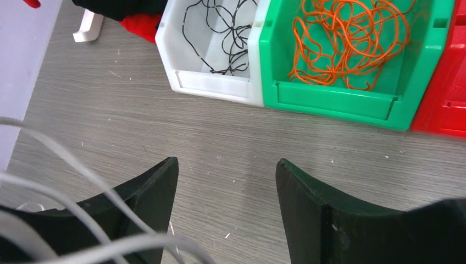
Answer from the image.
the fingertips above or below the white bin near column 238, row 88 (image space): below
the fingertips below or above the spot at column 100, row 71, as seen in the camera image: below
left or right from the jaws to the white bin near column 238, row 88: right
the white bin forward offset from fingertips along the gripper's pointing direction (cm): 10.8
